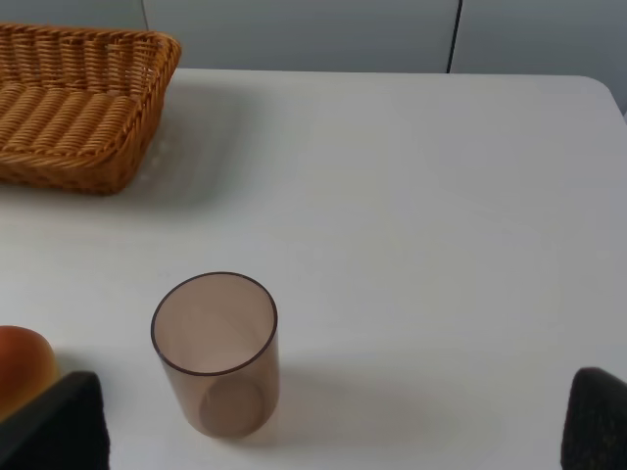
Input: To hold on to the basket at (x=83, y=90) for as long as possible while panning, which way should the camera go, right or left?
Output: left
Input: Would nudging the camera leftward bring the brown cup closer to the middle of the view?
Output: yes
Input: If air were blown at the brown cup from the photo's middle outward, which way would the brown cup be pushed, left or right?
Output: left
